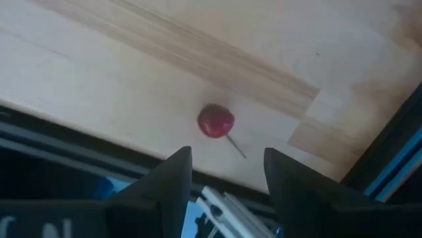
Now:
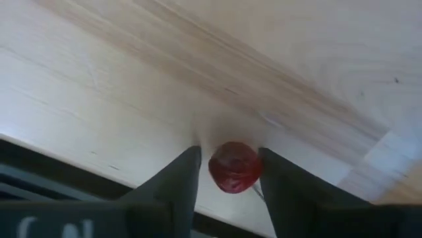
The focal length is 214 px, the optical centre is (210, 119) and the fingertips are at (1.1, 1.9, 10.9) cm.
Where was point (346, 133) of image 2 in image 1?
[290, 95]
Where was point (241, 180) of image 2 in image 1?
[220, 129]
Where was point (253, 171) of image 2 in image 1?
[228, 124]
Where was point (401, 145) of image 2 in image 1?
[331, 101]
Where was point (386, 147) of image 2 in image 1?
[320, 103]
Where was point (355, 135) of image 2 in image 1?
[296, 95]
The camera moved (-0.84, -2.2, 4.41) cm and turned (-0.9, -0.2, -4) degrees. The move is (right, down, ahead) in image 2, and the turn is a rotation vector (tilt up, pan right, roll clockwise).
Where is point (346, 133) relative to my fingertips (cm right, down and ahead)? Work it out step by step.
In image 1: (290, 95)
Lens distortion: small
Corrected for the turn = (290, 95) rotated by (0.9, 0.2, 4) degrees = (293, 97)
Parallax in x = 293 - 346 = -53 px
Pixels from centre = 293 - 210 = 83 px
Depth = (focal length * move right - pixels from centre * move ahead) / parallax = (214 * (-0.84) - 83 * 4.41) / (-53) = (-179.76 - 366.03) / (-53) = -545.79 / (-53) = 10.3 cm
Right of the camera = (x - centre x) * depth / focal length = (346 - 210) * 10.3 / 214 = 6.5 cm
Down from the camera = (y - centre y) * depth / focal length = (133 - 119) * 10.3 / 214 = 0.7 cm
Offset = (right, down, depth) - fingertips = (6.5, 0.7, 10.3) - (1.1, 1.9, 10.9) = (5.4, -1.2, -0.6) cm
Would closing now pinch that exact spot? no
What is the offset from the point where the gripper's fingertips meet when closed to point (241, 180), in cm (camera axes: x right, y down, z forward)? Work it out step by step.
In image 1: (220, 129)
Lens distortion: small
Corrected for the turn = (220, 129) rotated by (0.9, 0.2, 4) degrees = (220, 126)
Parallax in y = 126 - 180 = -54 px
Pixels from centre = 126 - 119 = 7 px
Depth = (focal length * move down - pixels from centre * move ahead) / parallax = (214 * (-2.2) - 7 * 4.41) / (-54) = (-470.8 - 30.87) / (-54) = -501.67 / (-54) = 9.3 cm
Right of the camera = (x - centre x) * depth / focal length = (241 - 210) * 9.3 / 214 = 1.3 cm
Down from the camera = (y - centre y) * depth / focal length = (180 - 119) * 9.3 / 214 = 2.7 cm
Offset = (right, down, depth) - fingertips = (1.3, 2.7, 9.3) - (1.1, 1.9, 10.9) = (0.2, 0.8, -1.6) cm
Would closing now pinch that exact spot? yes
